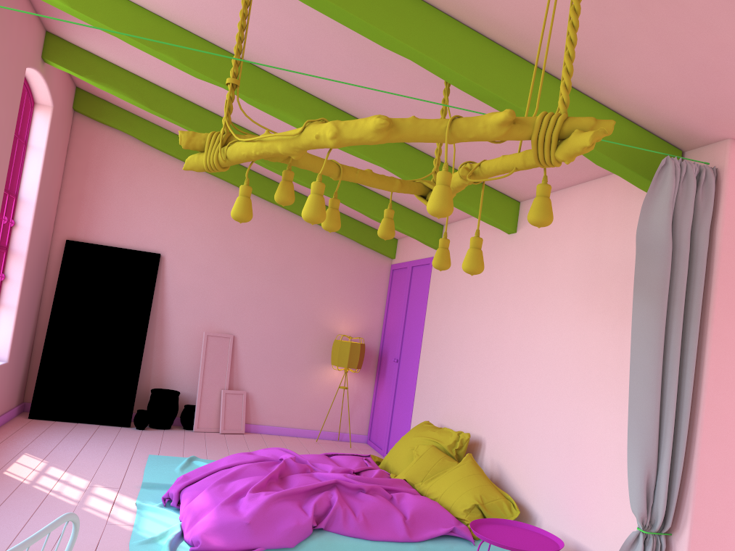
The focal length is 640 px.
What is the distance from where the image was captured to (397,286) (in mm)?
8911

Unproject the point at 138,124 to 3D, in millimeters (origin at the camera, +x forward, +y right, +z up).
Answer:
(8338, -2963, 1954)

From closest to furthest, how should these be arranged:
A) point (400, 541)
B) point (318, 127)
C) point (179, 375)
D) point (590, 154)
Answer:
point (318, 127), point (590, 154), point (400, 541), point (179, 375)

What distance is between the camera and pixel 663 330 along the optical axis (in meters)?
3.45

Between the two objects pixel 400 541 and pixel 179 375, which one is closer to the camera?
pixel 400 541

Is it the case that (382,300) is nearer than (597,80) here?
No

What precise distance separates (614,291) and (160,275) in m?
6.05

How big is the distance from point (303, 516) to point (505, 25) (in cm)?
327

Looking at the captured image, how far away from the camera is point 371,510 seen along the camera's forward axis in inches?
179

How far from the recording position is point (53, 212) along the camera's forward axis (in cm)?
799

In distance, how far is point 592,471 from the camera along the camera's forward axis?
165 inches

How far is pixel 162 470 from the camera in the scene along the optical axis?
6119 mm

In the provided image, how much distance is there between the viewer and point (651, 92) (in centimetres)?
341

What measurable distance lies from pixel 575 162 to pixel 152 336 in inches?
235

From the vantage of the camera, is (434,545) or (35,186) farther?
(35,186)

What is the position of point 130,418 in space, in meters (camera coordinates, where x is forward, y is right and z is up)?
(7.89, -2.91, -1.76)

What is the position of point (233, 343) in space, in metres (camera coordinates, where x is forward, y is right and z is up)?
(8.67, -1.80, -0.92)

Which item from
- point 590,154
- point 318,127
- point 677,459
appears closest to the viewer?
point 318,127

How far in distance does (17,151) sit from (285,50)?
3853 mm

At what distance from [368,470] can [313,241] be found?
412 cm

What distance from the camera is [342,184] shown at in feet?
23.7

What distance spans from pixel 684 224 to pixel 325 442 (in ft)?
20.5

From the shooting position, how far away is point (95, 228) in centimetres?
828
